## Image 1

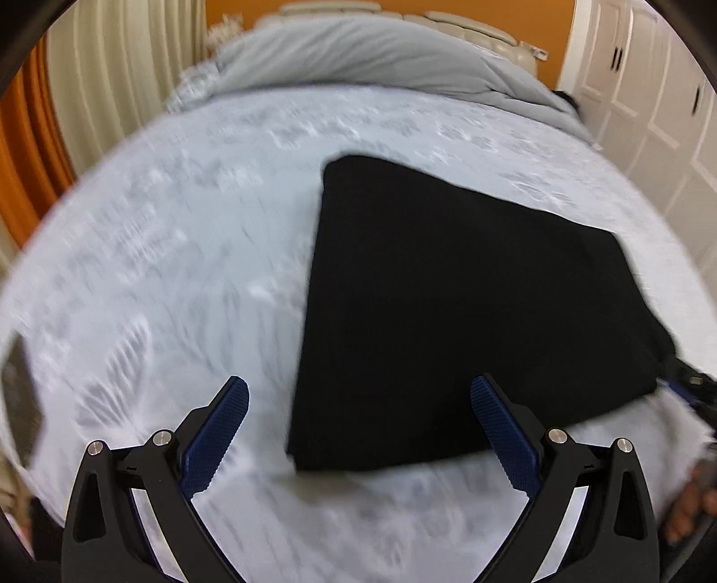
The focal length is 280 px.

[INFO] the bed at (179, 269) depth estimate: 0.206 m
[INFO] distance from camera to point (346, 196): 0.197 m
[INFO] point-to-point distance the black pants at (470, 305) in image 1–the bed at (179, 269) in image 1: 0.230 m
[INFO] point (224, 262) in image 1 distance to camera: 0.212 m
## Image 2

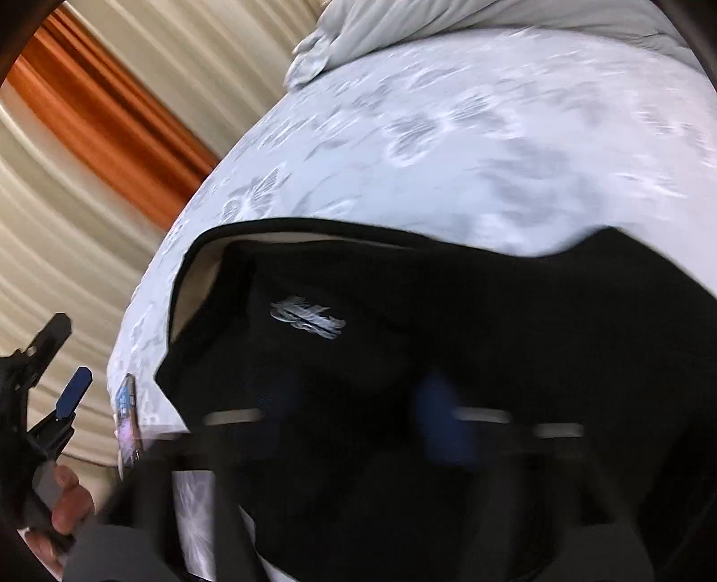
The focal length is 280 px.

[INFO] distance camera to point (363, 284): 0.157 m
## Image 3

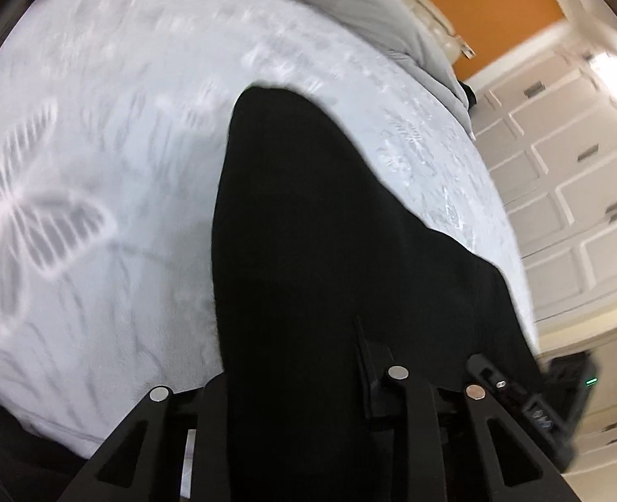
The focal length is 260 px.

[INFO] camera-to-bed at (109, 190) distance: 0.118 m
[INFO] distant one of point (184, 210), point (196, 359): point (184, 210)
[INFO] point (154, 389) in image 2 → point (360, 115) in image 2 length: 0.401 m
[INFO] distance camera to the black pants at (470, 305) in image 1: 0.148 m
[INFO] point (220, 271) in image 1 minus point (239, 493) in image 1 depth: 0.092 m
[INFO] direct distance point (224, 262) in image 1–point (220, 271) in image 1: 0.010 m
